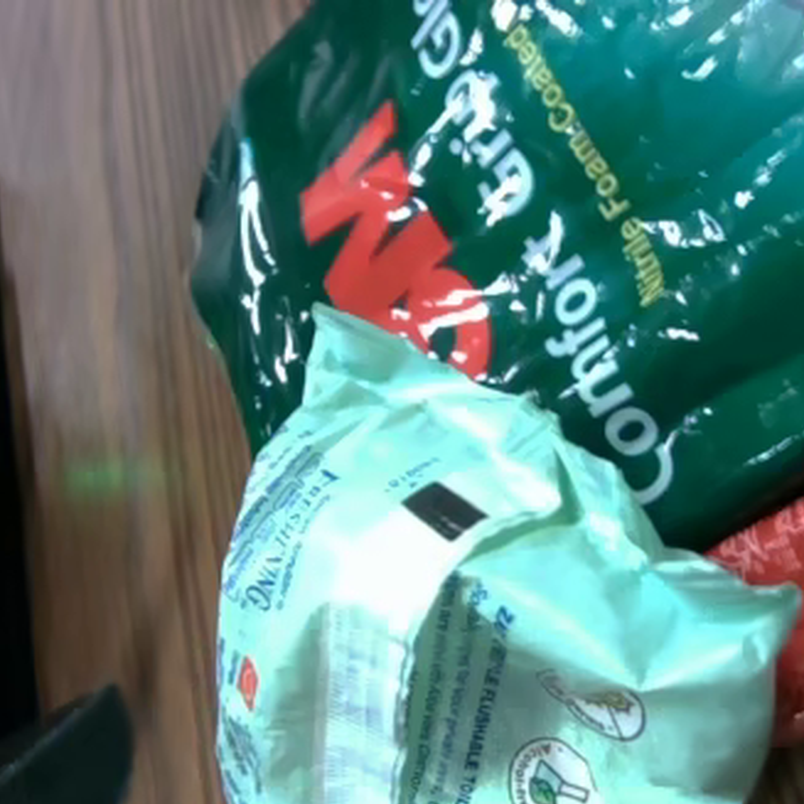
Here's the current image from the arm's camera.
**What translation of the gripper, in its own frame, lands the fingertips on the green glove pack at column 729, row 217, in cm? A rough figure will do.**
3 cm right, then 6 cm up, then 3 cm forward.

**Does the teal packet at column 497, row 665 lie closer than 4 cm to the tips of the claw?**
Yes.

